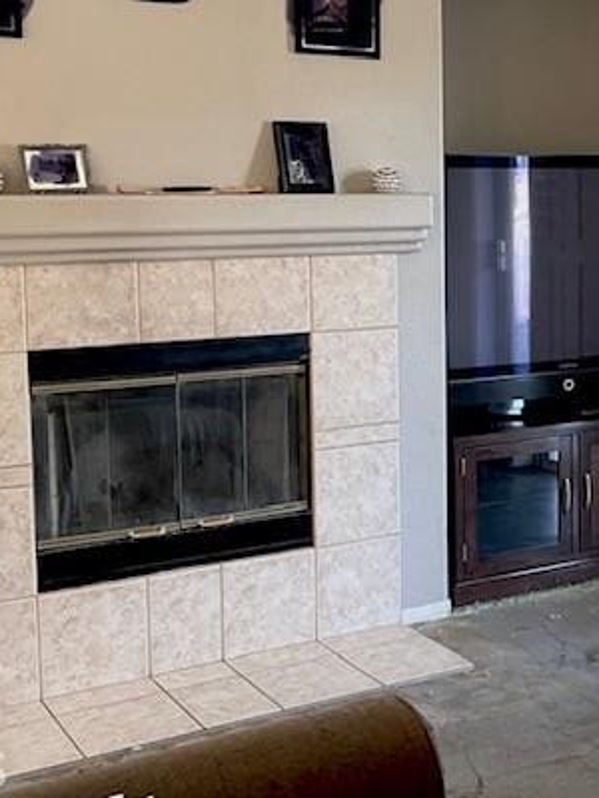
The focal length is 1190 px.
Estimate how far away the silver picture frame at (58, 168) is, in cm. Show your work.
Edges: (21, 168), (88, 168)
Physical span ≈ 18.5 cm
Span in pixels = 88 - 21 = 67 px
Distance from the camera = focal length · physical span / span in pixels = 1190 · 18.5 / 67 = 328.6 cm
